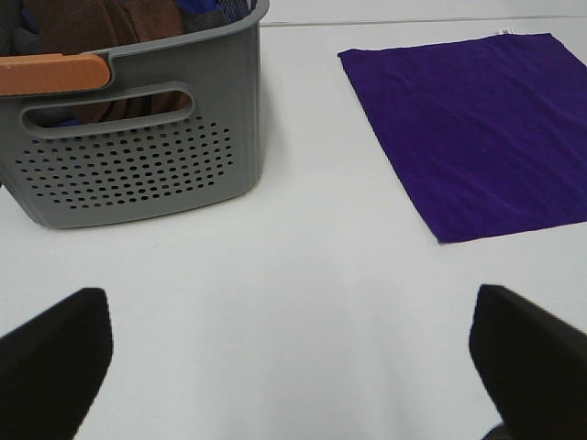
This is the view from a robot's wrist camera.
Input: Depth to the spot at (36, 186), please. Give it in cm.
Output: 36.9 cm
Input: Can you tell if the spot at (209, 243) is more than 30 cm away from the camera?
Output: yes
Input: Can you tell how far the spot at (130, 368) is from the camera (cm)?
Output: 34.8 cm
Input: distance the spot at (36, 186) and the spot at (218, 135)
Give it in cm.
Output: 15.2 cm
Input: Can you tell how much farther the camera is from the spot at (307, 93) than from the spot at (218, 135) (cm)?
Output: 18.7 cm
Input: please estimate depth for the spot at (60, 231)
Give it in cm.
Output: 42.9 cm
